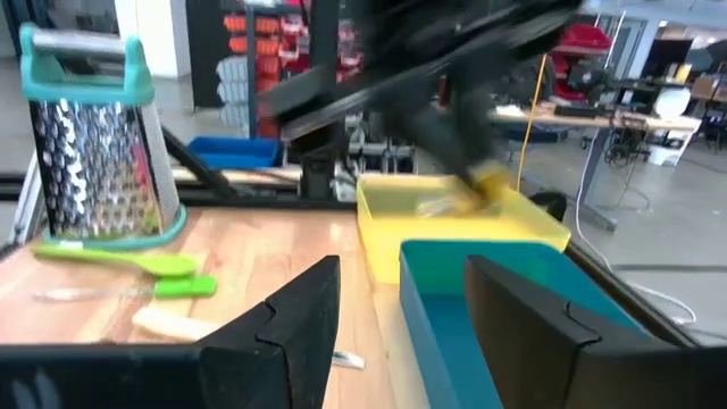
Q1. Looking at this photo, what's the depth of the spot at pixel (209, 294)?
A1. I'd estimate 15.6 inches.

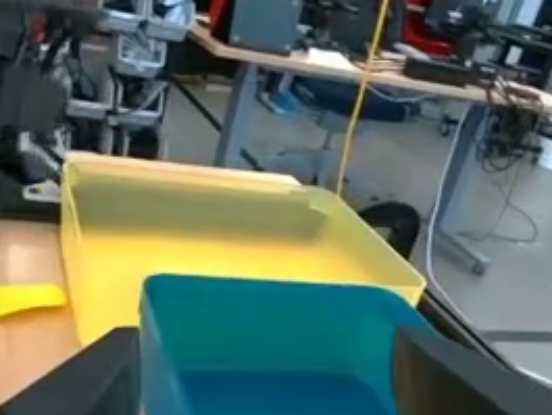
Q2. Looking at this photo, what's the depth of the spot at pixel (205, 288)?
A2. I'd estimate 16.4 inches.

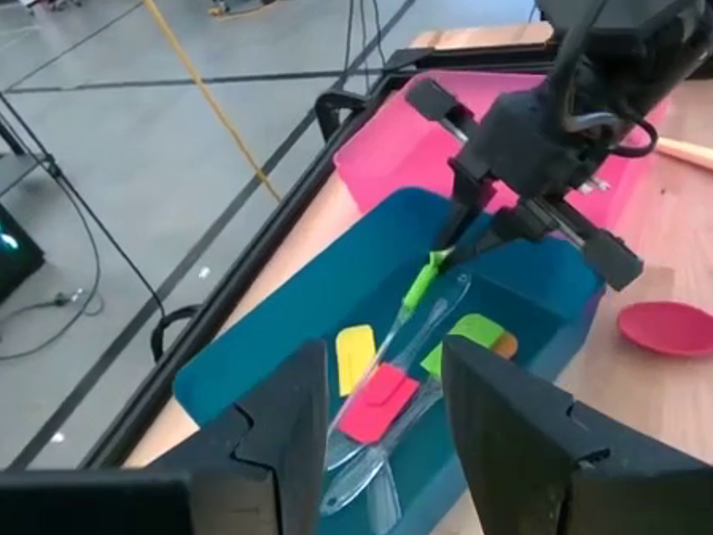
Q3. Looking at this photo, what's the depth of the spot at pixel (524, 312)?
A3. I'd estimate 15.5 inches.

